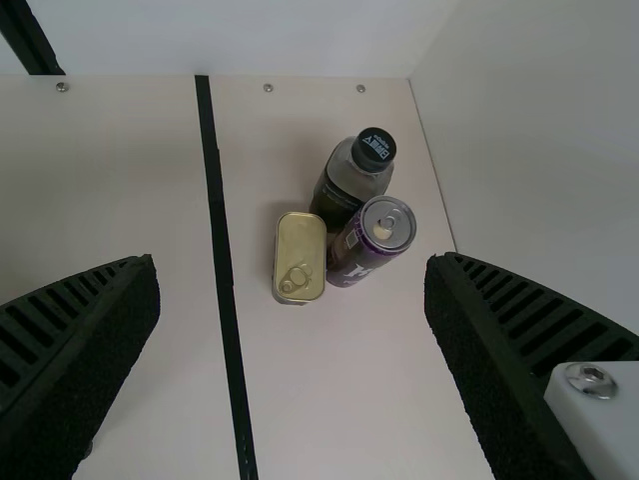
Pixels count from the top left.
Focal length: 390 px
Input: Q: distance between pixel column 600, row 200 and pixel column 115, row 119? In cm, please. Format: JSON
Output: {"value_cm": 53.4}
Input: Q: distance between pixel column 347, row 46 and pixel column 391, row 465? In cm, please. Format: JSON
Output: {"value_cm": 52.5}
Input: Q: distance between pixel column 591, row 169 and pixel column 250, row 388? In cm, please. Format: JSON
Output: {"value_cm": 39.6}
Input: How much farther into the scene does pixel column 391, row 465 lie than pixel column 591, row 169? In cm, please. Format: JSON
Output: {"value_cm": 8.5}
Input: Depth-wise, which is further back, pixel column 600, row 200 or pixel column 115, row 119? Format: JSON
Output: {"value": "pixel column 115, row 119"}
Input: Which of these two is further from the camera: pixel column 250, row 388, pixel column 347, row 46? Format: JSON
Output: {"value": "pixel column 347, row 46"}
